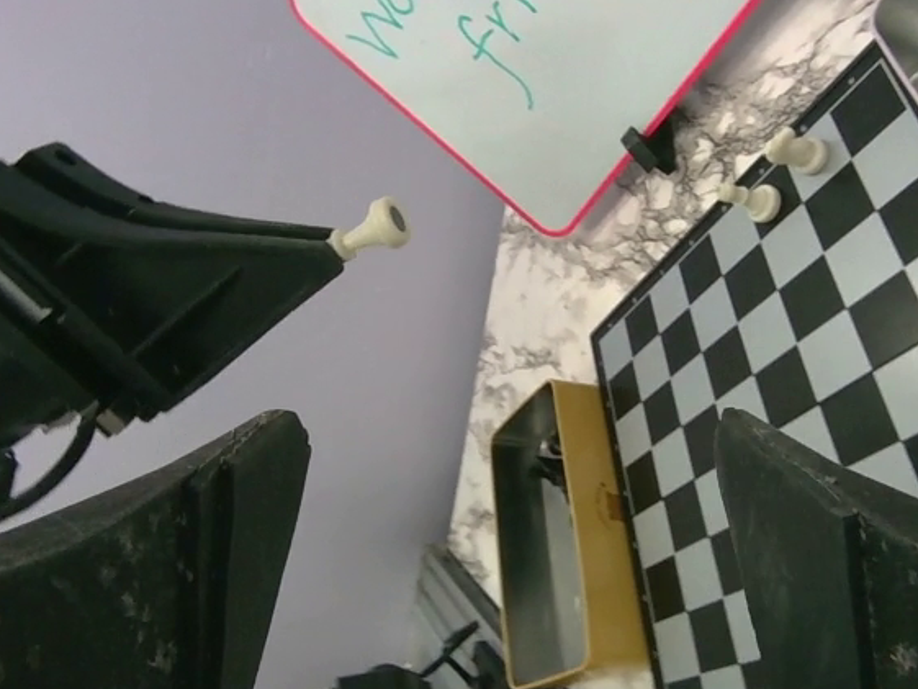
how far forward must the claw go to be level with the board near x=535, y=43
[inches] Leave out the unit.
14.9
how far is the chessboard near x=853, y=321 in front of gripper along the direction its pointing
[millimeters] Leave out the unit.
125
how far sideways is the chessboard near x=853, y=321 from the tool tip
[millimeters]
148 right
